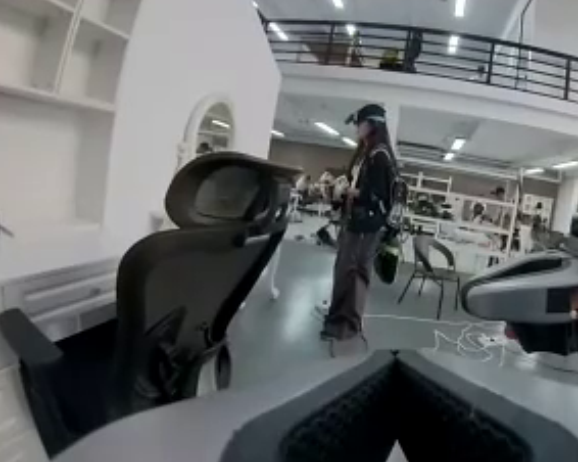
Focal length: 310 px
Question: what is distance of the surface at (x=560, y=56) to the camera
Answer: 3.04 meters.

Question: How far is the surface at (x=199, y=56) from me, looking through this camera?
Answer: Its depth is about 1.90 meters.

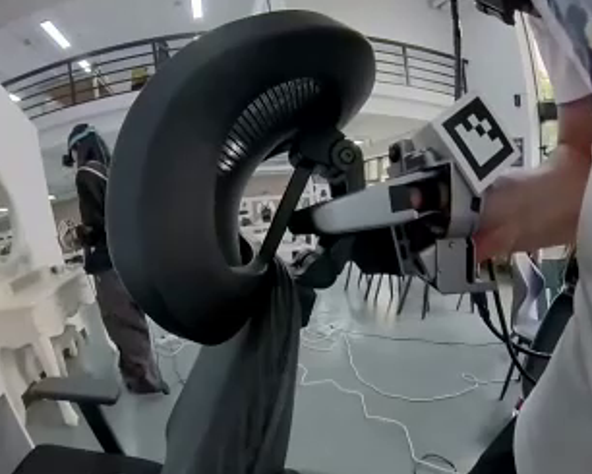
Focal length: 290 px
Question: what is distance of the surface at (x=376, y=414) to the camera
Answer: 1.37 meters.

Question: How far is the surface at (x=353, y=407) from me, looking through this camera?
Answer: Its depth is about 1.43 meters.

